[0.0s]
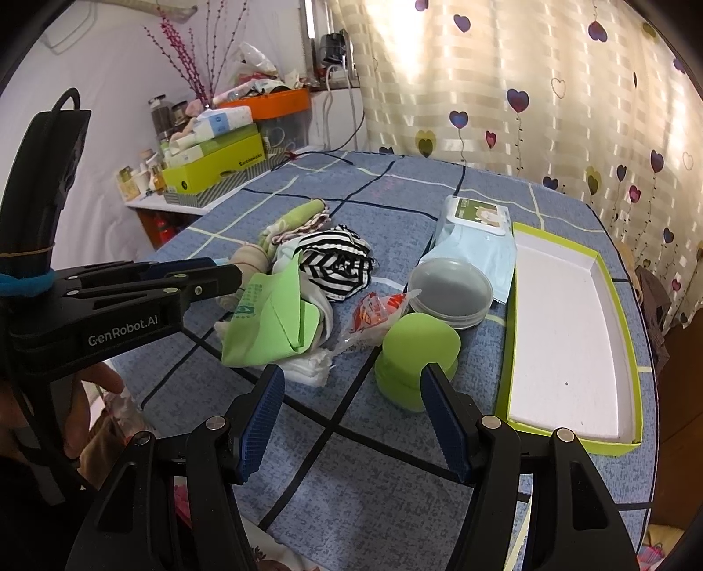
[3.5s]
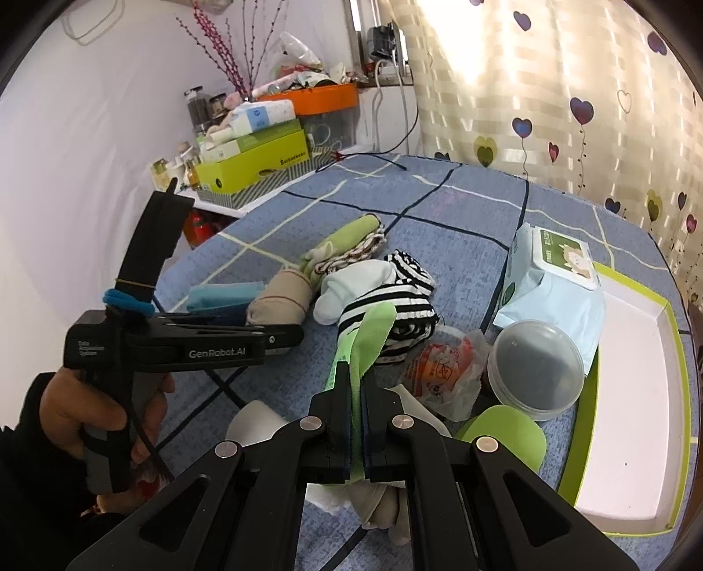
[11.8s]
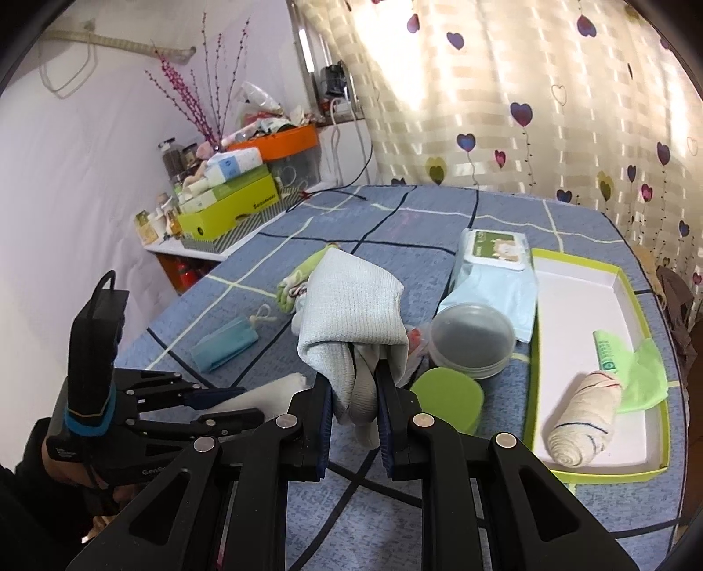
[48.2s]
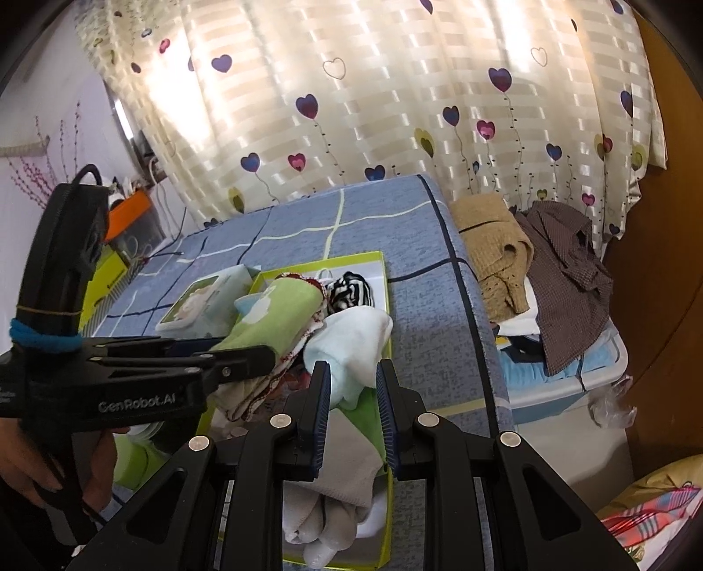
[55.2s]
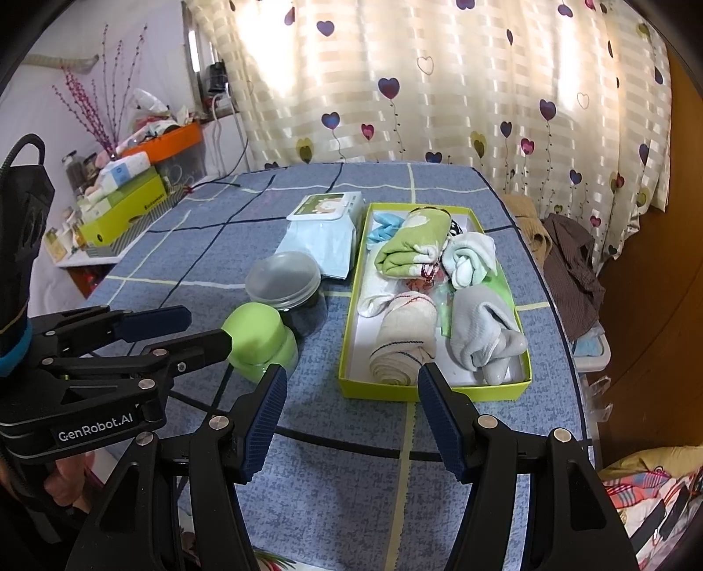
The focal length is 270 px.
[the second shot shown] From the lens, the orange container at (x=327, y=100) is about 57.7 cm away.
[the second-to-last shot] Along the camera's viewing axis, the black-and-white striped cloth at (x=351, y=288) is 27.0 cm out.
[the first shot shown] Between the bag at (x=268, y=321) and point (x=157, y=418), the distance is 15.2 cm.
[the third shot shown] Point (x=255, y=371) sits 27.3 cm from the camera.
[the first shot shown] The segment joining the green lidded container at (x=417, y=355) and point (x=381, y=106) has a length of 66.9 cm.
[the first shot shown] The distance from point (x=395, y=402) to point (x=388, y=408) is 1.7 cm.
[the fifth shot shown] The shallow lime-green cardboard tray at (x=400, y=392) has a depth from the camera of 18.9 cm.
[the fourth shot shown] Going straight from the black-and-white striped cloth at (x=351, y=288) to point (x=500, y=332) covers 36.1 cm.
